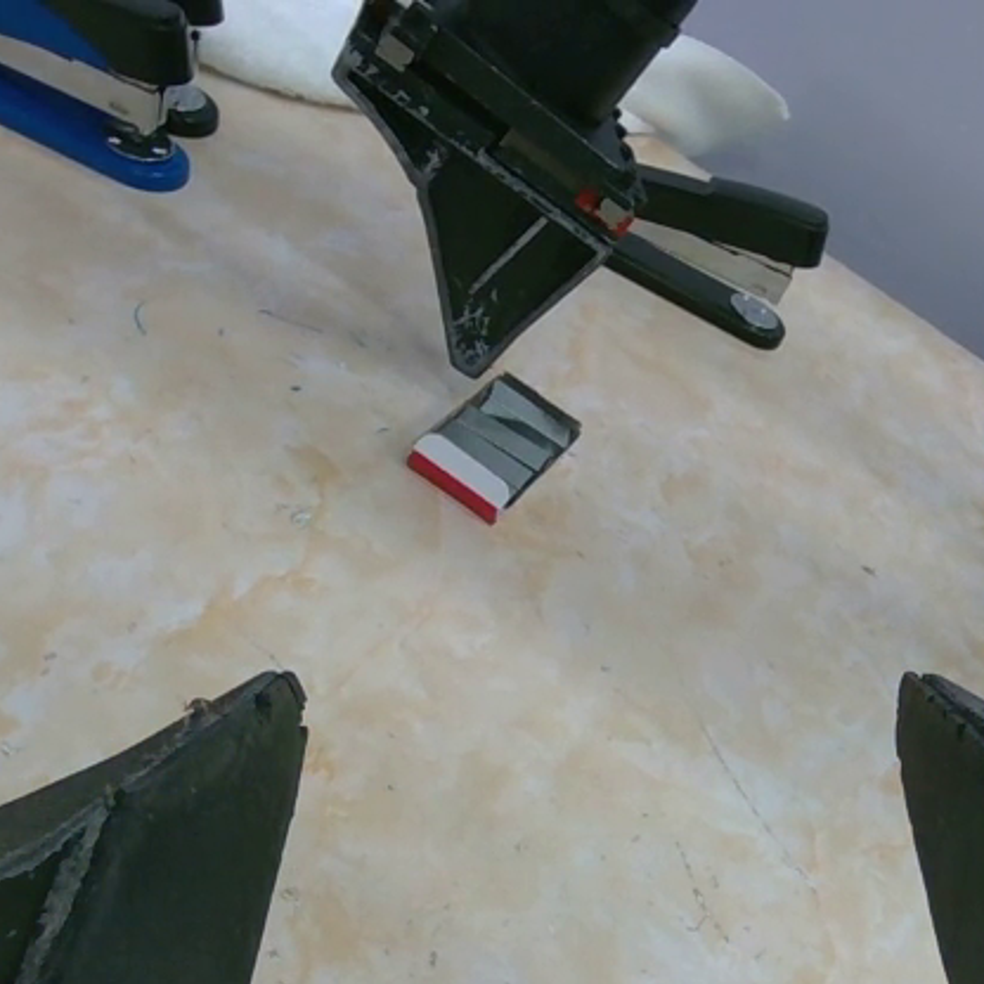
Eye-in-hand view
Question: Width of the small red-edged box at column 486, row 455 greater than 0.08 meters?
a. Yes
b. No
Answer: b. No

Question: what is distance of the blue stapler to the camera
a. 0.18 meters
b. 0.08 meters
c. 0.38 meters
d. 0.82 meters
Answer: c. 0.38 meters

Question: Work out how far the small red-edged box at column 486, row 455 is from the camera's viewpoint.
a. 0.38 meters
b. 0.24 meters
Answer: a. 0.38 meters

